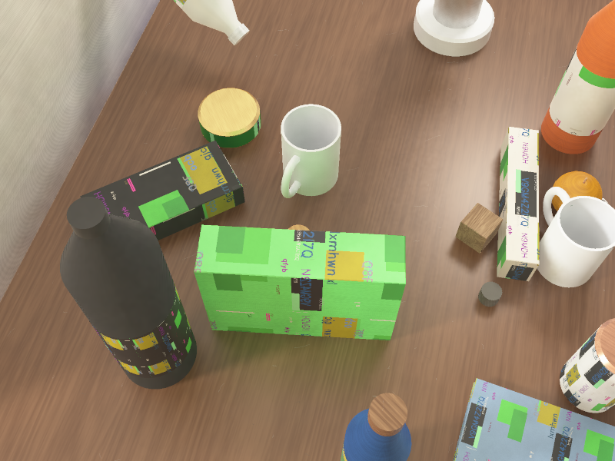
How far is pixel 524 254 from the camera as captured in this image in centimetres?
82.9

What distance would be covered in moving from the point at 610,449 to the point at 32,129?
802 mm

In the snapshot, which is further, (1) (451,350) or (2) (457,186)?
(2) (457,186)

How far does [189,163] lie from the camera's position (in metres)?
0.907

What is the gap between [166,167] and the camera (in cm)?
90.4

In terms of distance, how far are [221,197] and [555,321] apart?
43.4cm

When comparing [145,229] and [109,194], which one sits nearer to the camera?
[145,229]

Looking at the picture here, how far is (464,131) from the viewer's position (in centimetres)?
98.1

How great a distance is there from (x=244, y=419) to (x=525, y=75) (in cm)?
64.0

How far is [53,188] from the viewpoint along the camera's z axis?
40.22 inches

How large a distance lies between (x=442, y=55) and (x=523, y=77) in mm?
123

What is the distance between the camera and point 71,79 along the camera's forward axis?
1003 millimetres

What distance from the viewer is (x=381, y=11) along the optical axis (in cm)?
110.0

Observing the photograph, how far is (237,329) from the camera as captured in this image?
82.6 centimetres

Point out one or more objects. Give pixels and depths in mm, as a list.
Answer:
- can [230,117]: 948 mm

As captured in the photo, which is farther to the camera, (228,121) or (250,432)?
(228,121)

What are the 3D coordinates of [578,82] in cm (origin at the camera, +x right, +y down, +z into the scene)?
(33.3, -18.2, 86.1)

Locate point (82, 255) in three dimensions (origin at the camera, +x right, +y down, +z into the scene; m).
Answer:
(-0.183, 0.020, 0.570)
